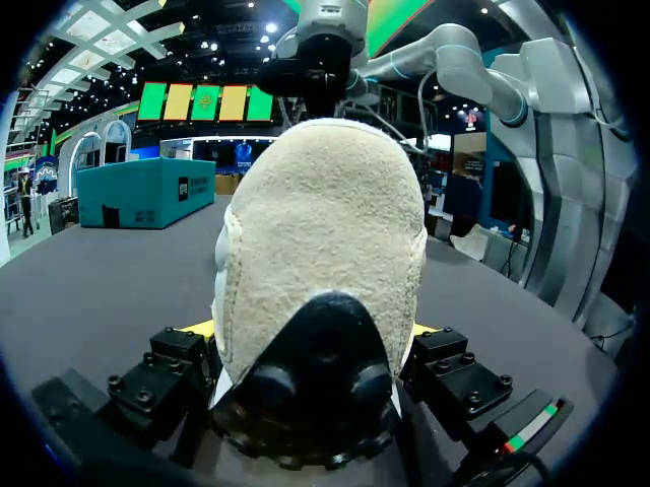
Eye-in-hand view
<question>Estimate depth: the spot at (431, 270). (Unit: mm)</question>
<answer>About 279 mm.</answer>
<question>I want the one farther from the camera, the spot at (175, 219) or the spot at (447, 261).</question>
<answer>The spot at (175, 219).</answer>
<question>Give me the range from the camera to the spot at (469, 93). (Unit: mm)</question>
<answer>About 305 mm.</answer>
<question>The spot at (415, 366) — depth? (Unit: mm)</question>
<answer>About 70 mm.</answer>
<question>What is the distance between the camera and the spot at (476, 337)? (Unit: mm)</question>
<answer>About 137 mm.</answer>
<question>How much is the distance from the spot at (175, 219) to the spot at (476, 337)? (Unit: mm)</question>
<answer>About 535 mm.</answer>
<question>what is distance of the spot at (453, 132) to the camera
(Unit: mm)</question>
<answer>About 3547 mm.</answer>
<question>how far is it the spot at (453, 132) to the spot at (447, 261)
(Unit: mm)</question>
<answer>About 4880 mm.</answer>
